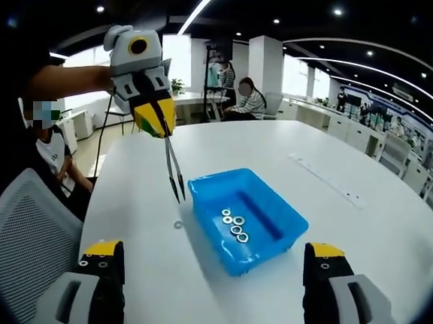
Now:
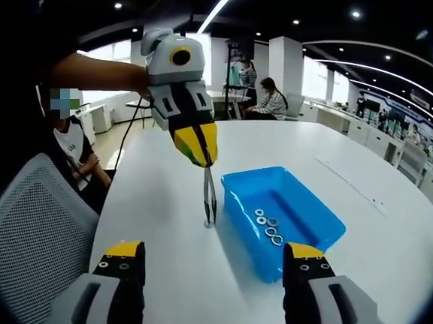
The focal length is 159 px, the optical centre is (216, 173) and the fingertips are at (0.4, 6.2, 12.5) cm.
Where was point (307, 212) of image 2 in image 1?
[271, 210]
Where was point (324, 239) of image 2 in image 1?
[288, 235]
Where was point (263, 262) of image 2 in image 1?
[229, 258]
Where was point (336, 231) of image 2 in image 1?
[299, 227]
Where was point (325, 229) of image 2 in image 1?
[289, 225]
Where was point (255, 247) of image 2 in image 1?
[220, 244]
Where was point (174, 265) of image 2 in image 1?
[149, 264]
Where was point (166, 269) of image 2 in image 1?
[143, 268]
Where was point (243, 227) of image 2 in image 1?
[210, 227]
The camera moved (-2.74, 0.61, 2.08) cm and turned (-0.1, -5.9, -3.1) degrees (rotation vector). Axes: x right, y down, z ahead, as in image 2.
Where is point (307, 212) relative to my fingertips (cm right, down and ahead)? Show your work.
In image 1: (271, 210)
Lens distortion: too large to triangulate
Depth: about 21.4 cm
Right of the camera: about 14.2 cm
Down from the camera: about 6.1 cm
From the fingertips = (right, down, depth) - fingertips = (14.2, 6.1, 21.4) - (0.4, 6.2, 12.5) = (13.8, -0.1, 8.9) cm
Between the fingers? no
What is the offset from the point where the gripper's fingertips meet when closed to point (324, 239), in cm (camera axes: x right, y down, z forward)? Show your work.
In image 1: (288, 235)
Lens distortion: too large to triangulate
Depth: about 17.5 cm
Right of the camera: about 15.5 cm
Down from the camera: about 9.5 cm
From the fingertips = (right, down, depth) - fingertips = (15.5, 9.5, 17.5) - (0.4, 6.2, 12.5) = (15.1, 3.3, 5.0) cm
Between the fingers? no
